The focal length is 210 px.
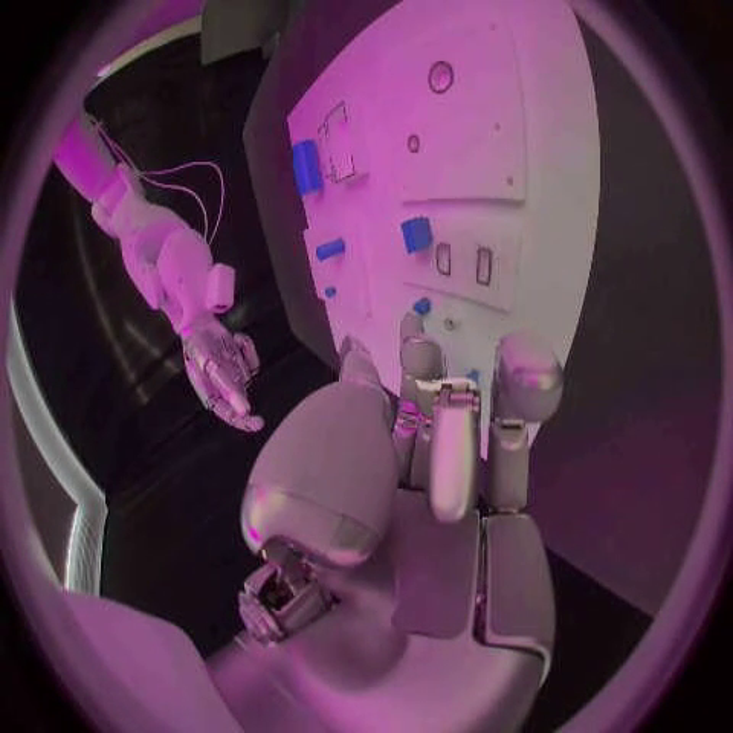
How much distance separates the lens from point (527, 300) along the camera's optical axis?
12.4 centimetres

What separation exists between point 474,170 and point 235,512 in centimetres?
99.7

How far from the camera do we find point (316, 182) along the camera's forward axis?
0.238 meters

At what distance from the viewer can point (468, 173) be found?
0.113 metres

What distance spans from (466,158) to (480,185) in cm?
1.9

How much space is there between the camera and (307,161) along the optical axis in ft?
0.710

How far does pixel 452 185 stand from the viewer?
126mm

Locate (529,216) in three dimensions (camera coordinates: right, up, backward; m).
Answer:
(0.108, 0.081, -0.099)

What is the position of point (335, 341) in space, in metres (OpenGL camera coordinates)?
(-0.065, 0.040, -0.396)

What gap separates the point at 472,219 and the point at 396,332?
14.7 centimetres

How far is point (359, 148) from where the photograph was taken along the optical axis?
0.166 meters

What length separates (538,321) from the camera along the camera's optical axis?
12.3 cm

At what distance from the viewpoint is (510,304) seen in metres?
0.136

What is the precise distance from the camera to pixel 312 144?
20.9 centimetres

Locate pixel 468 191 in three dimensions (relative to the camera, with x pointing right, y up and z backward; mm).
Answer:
(73, 103, -120)
